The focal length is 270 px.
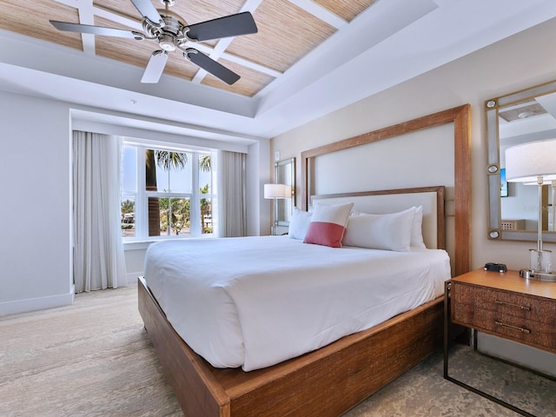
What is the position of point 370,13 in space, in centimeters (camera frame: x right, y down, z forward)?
(73, -153, 210)

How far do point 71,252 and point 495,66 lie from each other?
4712 mm

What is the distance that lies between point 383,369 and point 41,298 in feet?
11.9

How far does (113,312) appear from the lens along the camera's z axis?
2893mm

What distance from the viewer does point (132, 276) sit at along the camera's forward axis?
411 cm

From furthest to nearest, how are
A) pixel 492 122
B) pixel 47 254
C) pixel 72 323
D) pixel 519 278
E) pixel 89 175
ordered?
pixel 89 175 → pixel 47 254 → pixel 72 323 → pixel 492 122 → pixel 519 278

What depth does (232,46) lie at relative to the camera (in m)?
2.60

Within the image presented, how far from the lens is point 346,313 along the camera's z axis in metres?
1.36

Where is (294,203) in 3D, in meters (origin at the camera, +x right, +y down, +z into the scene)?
(0.25, -0.08, 4.21)

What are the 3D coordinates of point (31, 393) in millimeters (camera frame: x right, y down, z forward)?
(-1478, 1113, 1604)

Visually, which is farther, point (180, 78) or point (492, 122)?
point (180, 78)

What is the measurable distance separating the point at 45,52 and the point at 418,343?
13.1 feet

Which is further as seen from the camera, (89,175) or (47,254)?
(89,175)

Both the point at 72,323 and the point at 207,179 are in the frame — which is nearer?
the point at 72,323

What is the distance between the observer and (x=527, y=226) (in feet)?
6.24

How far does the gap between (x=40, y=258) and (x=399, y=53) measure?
4.26m

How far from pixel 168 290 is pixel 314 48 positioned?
247 cm

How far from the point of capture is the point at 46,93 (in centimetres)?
295

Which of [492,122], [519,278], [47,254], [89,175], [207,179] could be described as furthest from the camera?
[207,179]

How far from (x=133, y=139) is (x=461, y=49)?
4.18m

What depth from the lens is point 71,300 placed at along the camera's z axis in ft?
10.5

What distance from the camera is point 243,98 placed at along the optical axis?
3707mm

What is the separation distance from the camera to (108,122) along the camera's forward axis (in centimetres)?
373
